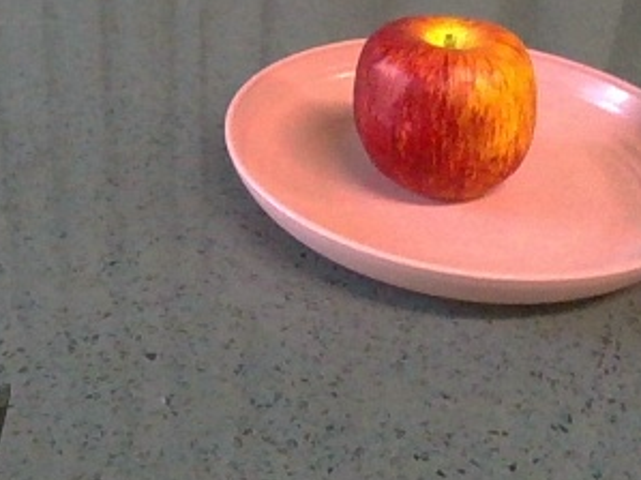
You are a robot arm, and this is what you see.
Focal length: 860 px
**Am I right that the apple at <446, 110> is wider than 130 mm? Reply YES or NO.**
NO.

**Range to the plate at <603, 217>? (in millimeters)**
Approx. 332 mm.

